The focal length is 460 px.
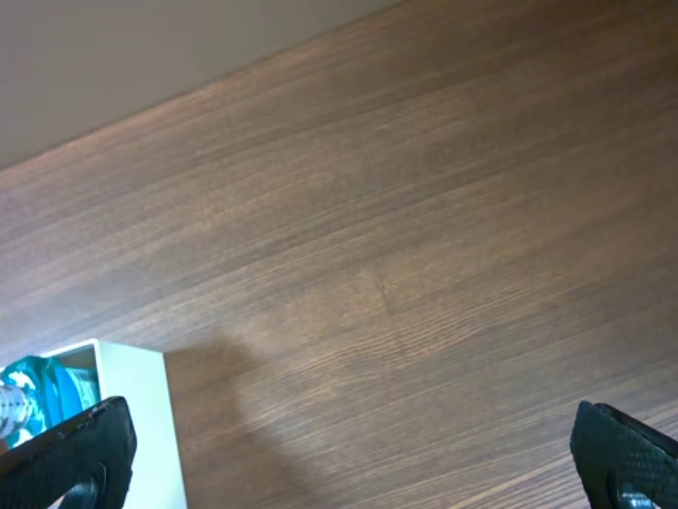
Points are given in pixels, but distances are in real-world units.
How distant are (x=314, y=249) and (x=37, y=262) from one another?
30.3cm

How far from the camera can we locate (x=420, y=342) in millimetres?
420

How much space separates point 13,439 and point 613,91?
23.85 inches

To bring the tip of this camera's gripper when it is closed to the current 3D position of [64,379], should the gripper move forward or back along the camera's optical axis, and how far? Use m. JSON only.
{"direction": "forward", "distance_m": 0.251}

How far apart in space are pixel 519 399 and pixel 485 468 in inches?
2.56

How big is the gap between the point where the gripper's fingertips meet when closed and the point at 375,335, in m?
0.34

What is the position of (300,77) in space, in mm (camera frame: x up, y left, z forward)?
(207, 44, 536)

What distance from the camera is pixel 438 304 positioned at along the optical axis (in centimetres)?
42.8

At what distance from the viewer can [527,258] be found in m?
0.43

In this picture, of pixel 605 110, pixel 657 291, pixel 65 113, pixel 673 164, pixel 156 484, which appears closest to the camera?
pixel 156 484

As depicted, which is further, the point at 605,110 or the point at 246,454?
the point at 605,110

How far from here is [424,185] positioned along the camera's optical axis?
1.538 ft

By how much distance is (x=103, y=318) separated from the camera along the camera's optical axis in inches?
18.69

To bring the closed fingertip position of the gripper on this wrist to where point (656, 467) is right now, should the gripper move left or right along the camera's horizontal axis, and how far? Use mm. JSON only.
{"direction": "right", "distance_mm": 44}

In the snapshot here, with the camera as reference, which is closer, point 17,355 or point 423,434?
point 423,434

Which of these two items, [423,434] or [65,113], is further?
[65,113]

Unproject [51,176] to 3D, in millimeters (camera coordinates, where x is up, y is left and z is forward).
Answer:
(90, 329, 542)

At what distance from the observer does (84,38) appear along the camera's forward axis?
1.474ft

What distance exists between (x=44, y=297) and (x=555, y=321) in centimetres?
51.2

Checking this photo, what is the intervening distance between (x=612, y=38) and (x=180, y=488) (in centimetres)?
63.7

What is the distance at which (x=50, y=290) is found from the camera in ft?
1.62

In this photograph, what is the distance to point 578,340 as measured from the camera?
399 millimetres

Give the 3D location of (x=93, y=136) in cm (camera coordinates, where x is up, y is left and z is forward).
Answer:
(13.9, 28.7, 55.1)

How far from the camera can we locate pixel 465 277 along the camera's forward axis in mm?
432

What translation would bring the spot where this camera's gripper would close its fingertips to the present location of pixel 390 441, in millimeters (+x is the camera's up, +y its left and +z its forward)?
(-128, -40, 302)

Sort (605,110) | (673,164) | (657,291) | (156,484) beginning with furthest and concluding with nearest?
1. (605,110)
2. (673,164)
3. (657,291)
4. (156,484)

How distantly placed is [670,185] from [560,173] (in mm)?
106
